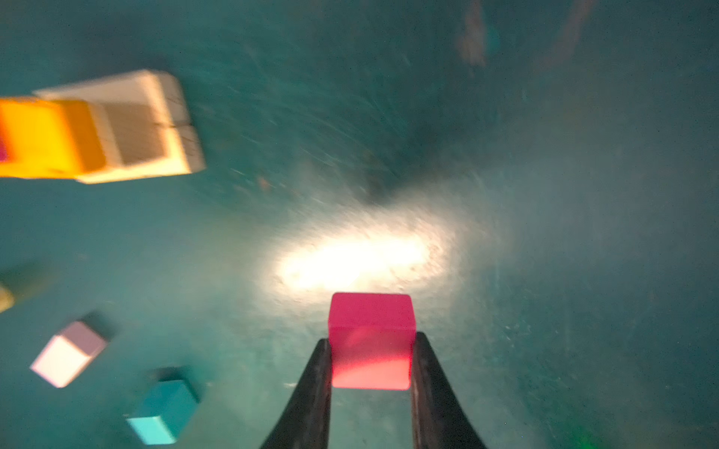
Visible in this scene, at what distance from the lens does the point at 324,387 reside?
0.08m

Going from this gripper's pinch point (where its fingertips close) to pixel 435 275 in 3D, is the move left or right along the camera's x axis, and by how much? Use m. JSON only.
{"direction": "right", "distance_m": 0.049}

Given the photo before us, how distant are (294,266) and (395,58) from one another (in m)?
0.14

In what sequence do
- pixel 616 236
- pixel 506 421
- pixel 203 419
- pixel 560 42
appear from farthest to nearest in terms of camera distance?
pixel 203 419
pixel 506 421
pixel 616 236
pixel 560 42

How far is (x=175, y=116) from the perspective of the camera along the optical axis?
143 mm

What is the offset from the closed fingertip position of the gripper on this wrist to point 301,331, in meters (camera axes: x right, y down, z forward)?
(-0.046, 0.039, 0.099)

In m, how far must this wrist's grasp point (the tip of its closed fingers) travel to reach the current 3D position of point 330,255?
0.08

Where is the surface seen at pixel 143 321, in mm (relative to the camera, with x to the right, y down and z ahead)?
(-181, 89, 209)

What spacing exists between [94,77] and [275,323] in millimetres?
187

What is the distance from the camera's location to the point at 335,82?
13.7cm

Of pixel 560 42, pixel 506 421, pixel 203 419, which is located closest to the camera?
pixel 560 42

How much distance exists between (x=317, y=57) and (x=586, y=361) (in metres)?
0.25

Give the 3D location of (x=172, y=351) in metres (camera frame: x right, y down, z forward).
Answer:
(-0.163, 0.117, 0.217)

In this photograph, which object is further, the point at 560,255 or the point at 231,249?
the point at 231,249

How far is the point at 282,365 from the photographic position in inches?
8.16

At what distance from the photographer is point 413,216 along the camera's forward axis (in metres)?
0.15

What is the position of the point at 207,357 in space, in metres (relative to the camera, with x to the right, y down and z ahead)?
(-0.132, 0.120, 0.214)

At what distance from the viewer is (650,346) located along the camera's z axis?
164 millimetres

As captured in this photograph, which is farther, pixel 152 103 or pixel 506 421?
pixel 506 421

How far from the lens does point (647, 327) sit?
160 mm

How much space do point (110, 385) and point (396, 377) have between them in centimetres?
31.0

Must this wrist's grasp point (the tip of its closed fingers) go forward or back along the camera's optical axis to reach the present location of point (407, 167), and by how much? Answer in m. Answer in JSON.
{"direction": "forward", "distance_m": 0.052}

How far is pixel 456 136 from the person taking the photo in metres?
0.14

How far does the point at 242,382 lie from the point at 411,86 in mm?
255

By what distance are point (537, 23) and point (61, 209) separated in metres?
0.32

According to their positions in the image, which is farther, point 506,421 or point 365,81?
point 506,421

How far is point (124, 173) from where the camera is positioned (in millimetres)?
152
